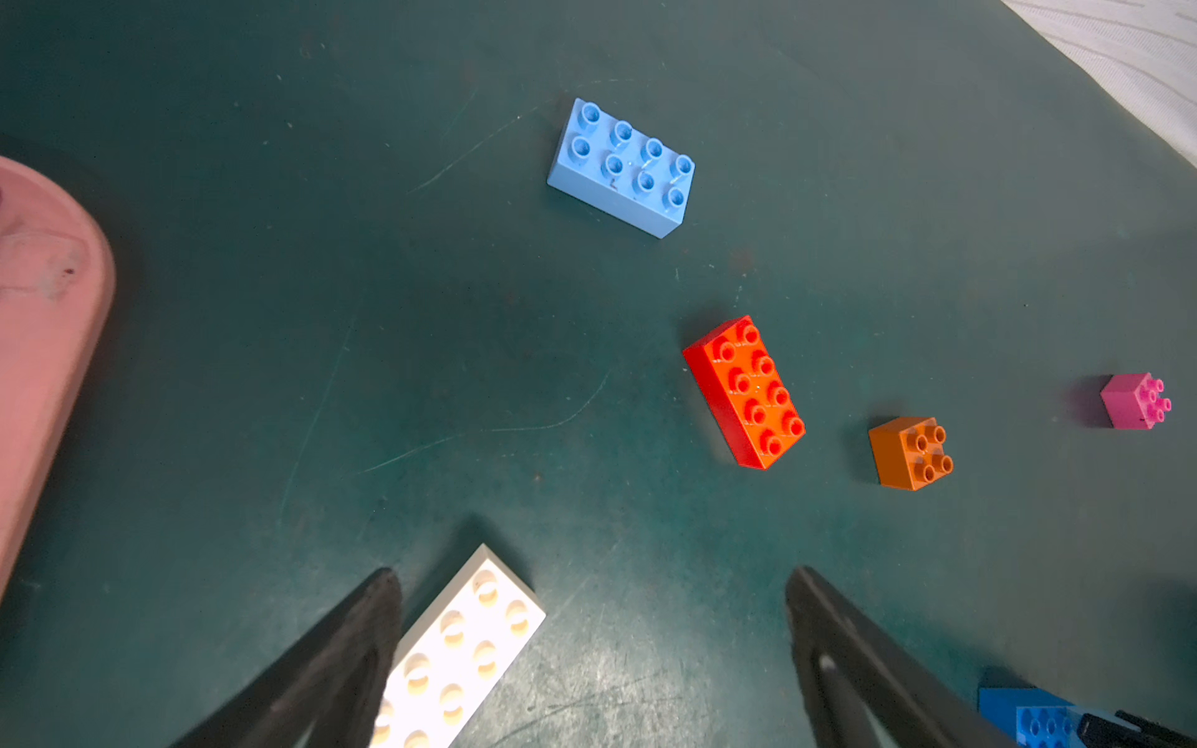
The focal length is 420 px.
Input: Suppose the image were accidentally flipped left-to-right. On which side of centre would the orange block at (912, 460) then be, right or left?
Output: left
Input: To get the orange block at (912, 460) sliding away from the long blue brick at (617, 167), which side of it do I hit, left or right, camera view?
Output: left
